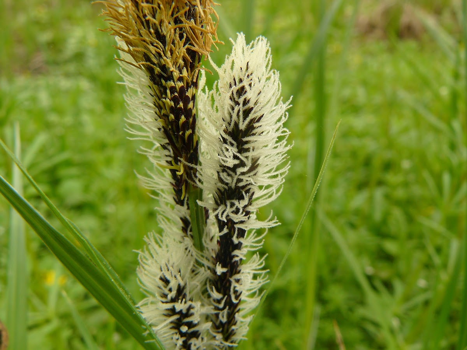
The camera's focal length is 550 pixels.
The distance between the lens and the blade of grass in foreground seen at (299, 225) is 2.4 inches.
